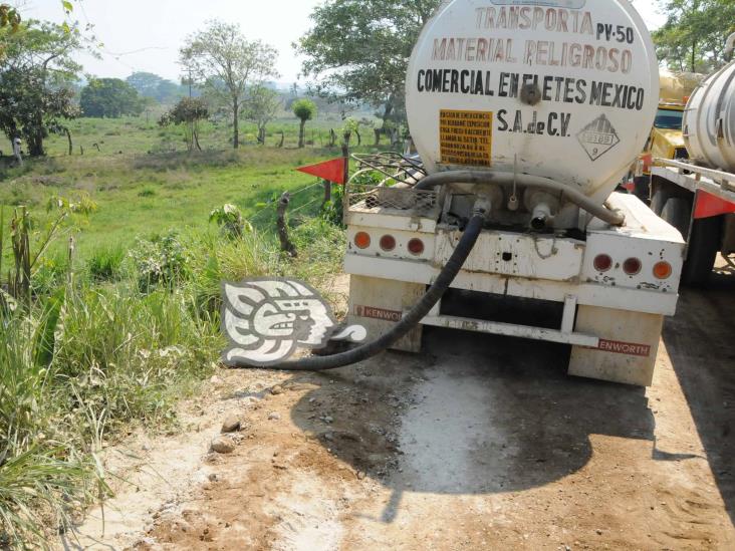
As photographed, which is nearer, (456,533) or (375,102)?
(456,533)

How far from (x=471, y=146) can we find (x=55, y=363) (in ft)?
9.19

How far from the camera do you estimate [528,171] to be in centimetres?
445

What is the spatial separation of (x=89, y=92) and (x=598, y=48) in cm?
7932

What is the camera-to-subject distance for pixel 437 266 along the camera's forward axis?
4.53 metres

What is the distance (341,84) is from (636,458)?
21742 millimetres

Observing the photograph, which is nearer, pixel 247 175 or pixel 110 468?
pixel 110 468

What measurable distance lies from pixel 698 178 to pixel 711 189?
66 cm

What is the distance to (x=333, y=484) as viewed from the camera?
131 inches

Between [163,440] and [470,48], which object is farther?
[470,48]

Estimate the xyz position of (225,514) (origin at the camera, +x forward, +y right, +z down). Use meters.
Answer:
(2.96, -0.61, 1.02)

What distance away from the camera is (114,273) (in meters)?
7.93

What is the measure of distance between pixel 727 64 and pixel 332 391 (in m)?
5.74

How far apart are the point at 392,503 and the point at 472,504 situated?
0.38 metres

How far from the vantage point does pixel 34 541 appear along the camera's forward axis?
8.64 feet

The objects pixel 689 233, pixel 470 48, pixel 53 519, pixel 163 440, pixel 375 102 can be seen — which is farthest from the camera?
pixel 375 102

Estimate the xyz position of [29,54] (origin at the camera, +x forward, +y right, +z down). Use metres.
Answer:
(30.02, -14.65, -9.58)

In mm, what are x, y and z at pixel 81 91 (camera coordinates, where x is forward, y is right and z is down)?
(76938, -31750, -20423)

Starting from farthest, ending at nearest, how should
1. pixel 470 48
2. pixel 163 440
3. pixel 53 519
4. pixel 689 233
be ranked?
pixel 689 233 > pixel 470 48 > pixel 163 440 > pixel 53 519

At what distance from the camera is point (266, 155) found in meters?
32.4

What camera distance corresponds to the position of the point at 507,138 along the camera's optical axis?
171 inches

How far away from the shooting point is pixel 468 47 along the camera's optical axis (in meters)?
4.29

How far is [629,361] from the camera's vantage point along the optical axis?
4.56 metres
